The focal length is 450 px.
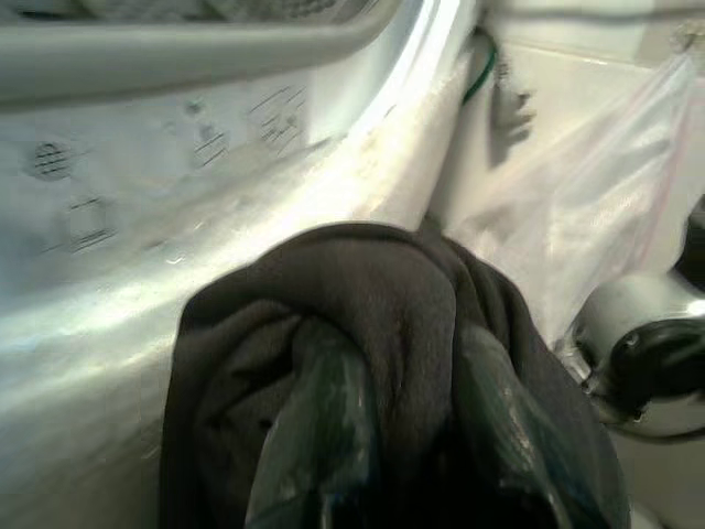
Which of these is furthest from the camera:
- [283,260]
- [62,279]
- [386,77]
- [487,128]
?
[487,128]

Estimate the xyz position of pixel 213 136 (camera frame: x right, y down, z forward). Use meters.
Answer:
(-0.056, -0.050, 0.175)

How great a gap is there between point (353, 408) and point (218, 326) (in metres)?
0.048

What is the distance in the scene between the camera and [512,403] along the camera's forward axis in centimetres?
6.5

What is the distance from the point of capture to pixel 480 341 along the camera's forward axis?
79 millimetres

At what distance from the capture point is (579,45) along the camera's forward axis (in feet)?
1.139

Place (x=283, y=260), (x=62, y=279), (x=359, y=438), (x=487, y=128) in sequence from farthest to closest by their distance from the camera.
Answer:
(x=487, y=128) → (x=62, y=279) → (x=283, y=260) → (x=359, y=438)

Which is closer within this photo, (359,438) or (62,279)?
(359,438)

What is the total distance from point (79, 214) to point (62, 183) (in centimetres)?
1.1

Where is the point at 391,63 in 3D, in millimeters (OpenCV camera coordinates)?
(21, -119, 265)

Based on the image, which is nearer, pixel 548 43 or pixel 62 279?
pixel 62 279

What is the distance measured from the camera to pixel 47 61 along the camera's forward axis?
0.119m

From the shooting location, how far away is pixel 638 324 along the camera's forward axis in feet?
0.805

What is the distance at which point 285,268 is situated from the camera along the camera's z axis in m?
0.097

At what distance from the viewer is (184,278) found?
0.168 m

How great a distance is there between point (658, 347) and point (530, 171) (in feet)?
0.658

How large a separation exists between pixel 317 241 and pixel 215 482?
5.2 cm

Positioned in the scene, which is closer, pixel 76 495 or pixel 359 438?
pixel 359 438

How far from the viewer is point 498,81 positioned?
0.368 metres

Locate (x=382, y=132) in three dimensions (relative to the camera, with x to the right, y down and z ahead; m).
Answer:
(0.015, -0.076, 0.261)

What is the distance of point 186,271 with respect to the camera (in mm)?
170

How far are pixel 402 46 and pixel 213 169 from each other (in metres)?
0.152
